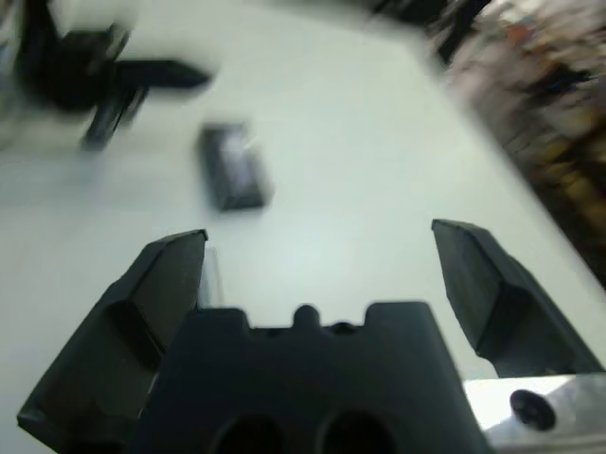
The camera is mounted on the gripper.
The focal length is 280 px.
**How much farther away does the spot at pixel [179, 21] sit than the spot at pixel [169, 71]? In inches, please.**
8.2 in

